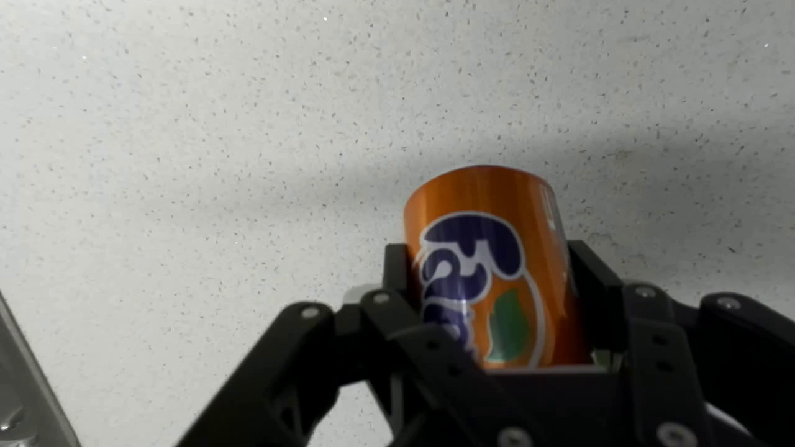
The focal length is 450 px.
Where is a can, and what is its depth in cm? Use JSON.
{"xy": [484, 192], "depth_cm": 14.7}
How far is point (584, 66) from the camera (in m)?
0.281
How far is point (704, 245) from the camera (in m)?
0.315
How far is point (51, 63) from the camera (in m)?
0.325
